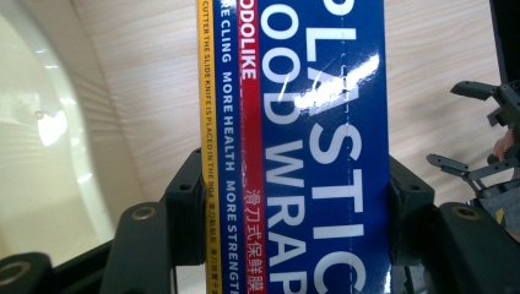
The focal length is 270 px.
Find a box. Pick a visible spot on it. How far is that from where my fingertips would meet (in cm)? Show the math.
Where the fingertips would meet: pixel (282, 164), depth ≈ 11.4 cm
Box: pixel (294, 119), depth ≈ 7.7 cm
Ahead = object depth - fingertip depth = 7.7 - 11.4 = -3.7 cm
Right of the fingertips ≈ 0.0 cm
Down from the fingertips ≈ -1.6 cm
Total distance = √(ahead² + right² + down²) = √((-3.7)² + 0.0² + (-1.6)²) = 4.0 cm
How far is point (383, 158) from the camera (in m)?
0.079
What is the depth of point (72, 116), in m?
0.158
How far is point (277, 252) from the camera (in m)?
0.077
